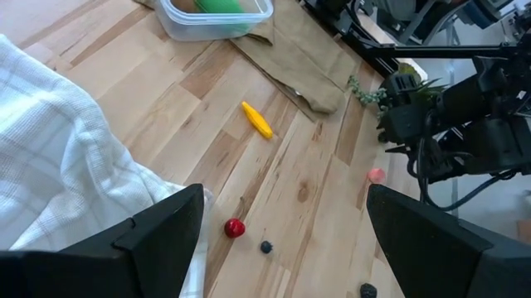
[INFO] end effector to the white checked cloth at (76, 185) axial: 10.9 cm
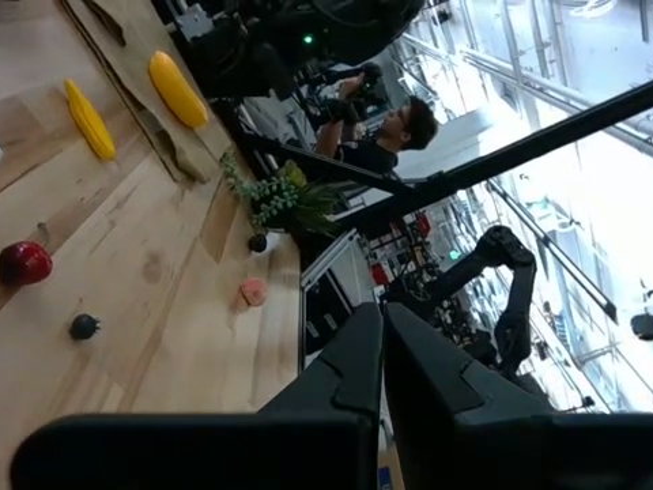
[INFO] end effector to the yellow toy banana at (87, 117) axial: 26.2 cm
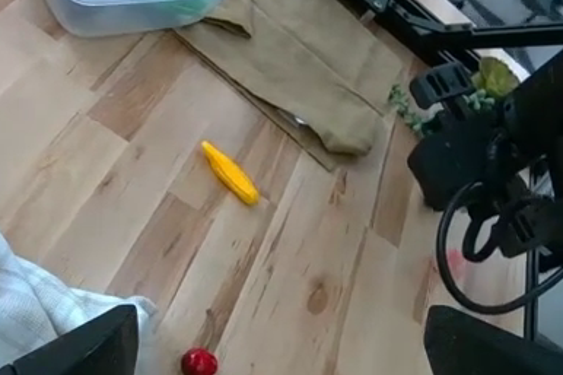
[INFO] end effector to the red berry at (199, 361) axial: 17.1 cm
